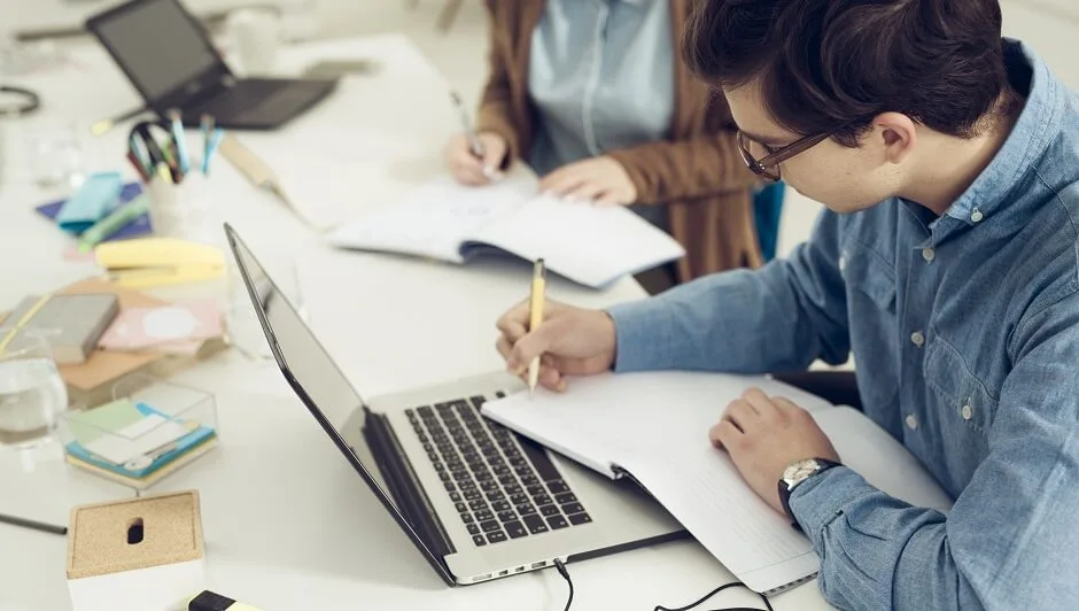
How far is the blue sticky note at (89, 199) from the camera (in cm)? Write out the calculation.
Edges: (63, 230), (120, 173)
Actual size parallel to the image plane ≈ 12.2 cm
Apparent size = sqrt((120 - 63)^2 + (230 - 173)^2) = 81 px
Focal length ≈ 1160 px
Distance = focal length * actual size / apparent size = 1160 * 12.2 / 81 = 174.7 cm
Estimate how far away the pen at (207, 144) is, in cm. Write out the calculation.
Edges: (207, 114), (207, 174)
Actual size parallel to the image plane ≈ 9.5 cm
Apparent size = 174 - 114 = 60 px
Distance = focal length * actual size / apparent size = 1160 * 9.5 / 60 = 183.7 cm
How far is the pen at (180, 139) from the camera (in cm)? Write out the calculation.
Edges: (172, 108), (186, 174)
Actual size parallel to the image plane ≈ 9.6 cm
Apparent size = sqrt((186 - 172)^2 + (174 - 108)^2) = 67 px
Distance = focal length * actual size / apparent size = 1160 * 9.6 / 67 = 166.2 cm
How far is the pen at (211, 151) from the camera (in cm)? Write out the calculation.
Edges: (221, 128), (204, 175)
Actual size parallel to the image plane ≈ 7.7 cm
Apparent size = sqrt((221 - 204)^2 + (175 - 128)^2) = 50 px
Distance = focal length * actual size / apparent size = 1160 * 7.7 / 50 = 178.6 cm
